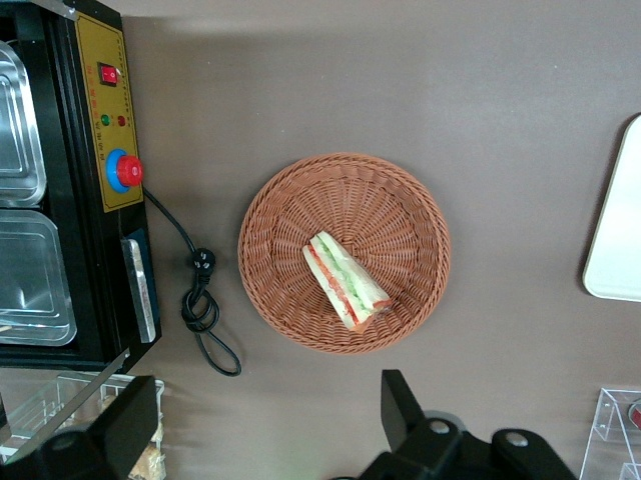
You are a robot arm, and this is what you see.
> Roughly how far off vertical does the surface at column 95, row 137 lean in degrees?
Around 2°
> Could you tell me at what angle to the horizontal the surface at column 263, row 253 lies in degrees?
Around 53°
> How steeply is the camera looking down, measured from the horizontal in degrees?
Around 75°
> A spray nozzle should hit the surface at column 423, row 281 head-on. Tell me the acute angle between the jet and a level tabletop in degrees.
Around 30°
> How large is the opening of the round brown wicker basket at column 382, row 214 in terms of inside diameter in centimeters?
Around 27.2 cm
